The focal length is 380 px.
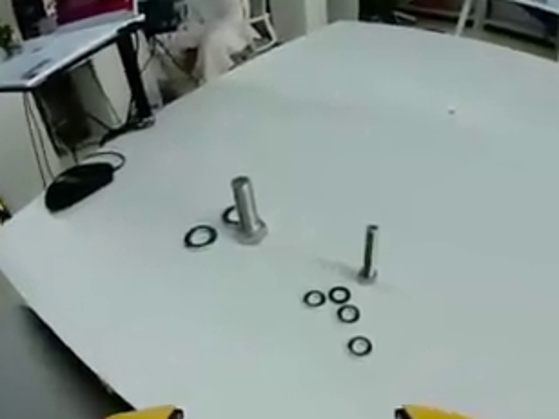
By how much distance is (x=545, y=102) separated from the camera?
0.605m

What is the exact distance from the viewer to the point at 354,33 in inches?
39.60

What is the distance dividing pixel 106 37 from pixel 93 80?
6.344 feet

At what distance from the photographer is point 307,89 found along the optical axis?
2.235 ft

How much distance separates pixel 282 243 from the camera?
1.242ft

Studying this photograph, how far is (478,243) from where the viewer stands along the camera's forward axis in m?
0.348

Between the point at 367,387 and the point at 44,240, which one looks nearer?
the point at 367,387

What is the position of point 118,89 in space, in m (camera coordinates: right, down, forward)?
(-1.048, -0.809, 2.283)

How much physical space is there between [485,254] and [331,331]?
17.5cm

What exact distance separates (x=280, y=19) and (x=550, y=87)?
353.9cm

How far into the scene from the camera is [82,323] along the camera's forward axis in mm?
322

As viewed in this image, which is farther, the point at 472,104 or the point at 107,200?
the point at 472,104

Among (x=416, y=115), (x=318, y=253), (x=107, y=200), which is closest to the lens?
(x=318, y=253)

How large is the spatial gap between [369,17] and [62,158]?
153.42 inches

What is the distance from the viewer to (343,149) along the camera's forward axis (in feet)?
1.660

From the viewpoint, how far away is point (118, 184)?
0.508 m

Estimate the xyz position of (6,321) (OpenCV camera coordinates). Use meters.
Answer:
(-0.308, 0.120, 0.336)

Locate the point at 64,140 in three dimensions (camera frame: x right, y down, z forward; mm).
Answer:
(-1426, -487, 2239)

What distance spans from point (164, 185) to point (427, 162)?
343mm

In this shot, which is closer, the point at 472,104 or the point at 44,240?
the point at 44,240

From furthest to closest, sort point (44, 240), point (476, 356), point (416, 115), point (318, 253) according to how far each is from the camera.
point (416, 115) > point (44, 240) > point (318, 253) > point (476, 356)

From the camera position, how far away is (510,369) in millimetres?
241

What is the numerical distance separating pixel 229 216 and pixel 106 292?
0.157m
